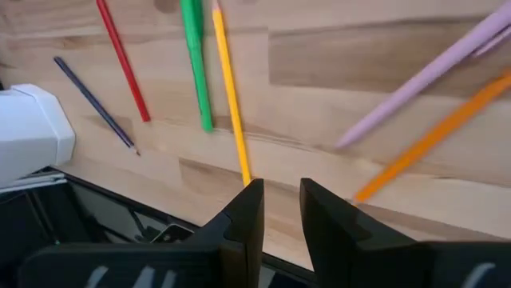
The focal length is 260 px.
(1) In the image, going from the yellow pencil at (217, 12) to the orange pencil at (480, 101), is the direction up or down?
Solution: Down
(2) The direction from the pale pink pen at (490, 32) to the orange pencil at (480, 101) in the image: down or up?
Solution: Down
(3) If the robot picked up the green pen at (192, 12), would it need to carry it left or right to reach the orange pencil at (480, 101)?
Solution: Right
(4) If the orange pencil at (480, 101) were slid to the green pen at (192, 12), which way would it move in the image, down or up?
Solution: Up
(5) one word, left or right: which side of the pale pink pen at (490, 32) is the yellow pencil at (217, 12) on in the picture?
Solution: Left
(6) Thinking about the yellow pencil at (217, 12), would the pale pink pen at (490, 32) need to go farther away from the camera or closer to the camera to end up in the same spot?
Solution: Farther
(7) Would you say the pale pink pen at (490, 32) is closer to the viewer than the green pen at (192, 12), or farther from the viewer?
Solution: Closer
